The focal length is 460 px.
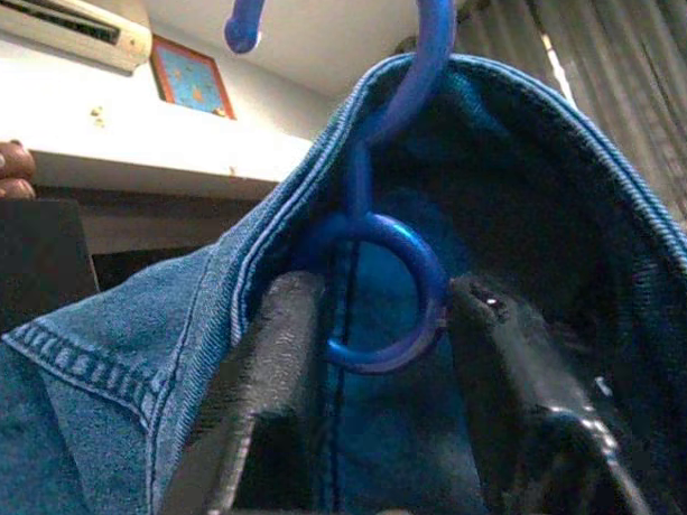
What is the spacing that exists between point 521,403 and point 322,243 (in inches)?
2.25

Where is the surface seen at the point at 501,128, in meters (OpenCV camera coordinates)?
(0.037, -0.030, 0.106)

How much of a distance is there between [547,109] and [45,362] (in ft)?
0.503

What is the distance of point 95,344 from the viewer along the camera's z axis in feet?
0.449

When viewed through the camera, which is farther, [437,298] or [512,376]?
[437,298]

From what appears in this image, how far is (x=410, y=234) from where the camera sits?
0.101 meters

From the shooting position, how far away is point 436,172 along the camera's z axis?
0.402 feet

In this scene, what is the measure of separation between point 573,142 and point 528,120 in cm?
1.1

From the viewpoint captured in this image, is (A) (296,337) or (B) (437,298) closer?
(A) (296,337)

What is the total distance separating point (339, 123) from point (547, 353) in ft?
0.218

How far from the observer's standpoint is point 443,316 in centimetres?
9.9

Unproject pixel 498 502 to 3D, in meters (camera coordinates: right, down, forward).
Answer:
(0.022, 0.035, 0.065)

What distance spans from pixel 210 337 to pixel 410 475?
76 millimetres

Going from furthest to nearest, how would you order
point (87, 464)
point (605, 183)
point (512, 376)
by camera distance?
point (87, 464)
point (605, 183)
point (512, 376)

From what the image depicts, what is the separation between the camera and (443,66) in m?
0.096

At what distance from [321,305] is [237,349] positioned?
2.0cm

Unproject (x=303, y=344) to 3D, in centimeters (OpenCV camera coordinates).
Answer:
(-0.6, 1.3, 6.8)

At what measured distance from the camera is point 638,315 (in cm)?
9.1

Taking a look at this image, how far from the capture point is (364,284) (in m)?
0.124

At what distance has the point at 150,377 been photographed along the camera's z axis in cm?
12.0

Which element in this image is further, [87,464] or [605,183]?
[87,464]

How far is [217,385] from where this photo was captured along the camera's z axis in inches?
2.46

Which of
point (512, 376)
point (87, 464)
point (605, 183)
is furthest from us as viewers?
point (87, 464)
